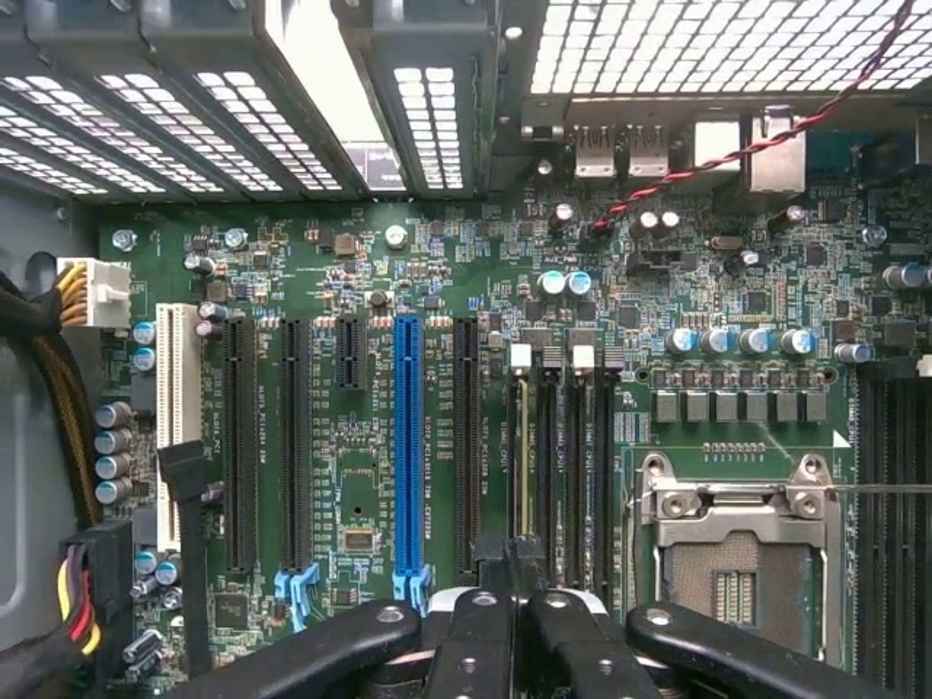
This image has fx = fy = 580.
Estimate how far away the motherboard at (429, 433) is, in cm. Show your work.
Physical size ≈ 27.8 cm
Edge pixels: (101, 442), (880, 423)
Size in pixels = sqrt((880 - 101)^2 + (442 - 423)^2) = 779 px
Distance from the camera = focal length * physical size / size in pixels = 580 * 27.8 / 779 = 20.7 cm
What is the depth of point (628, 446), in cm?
20.7
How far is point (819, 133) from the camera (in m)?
0.19
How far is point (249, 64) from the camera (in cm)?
11.0
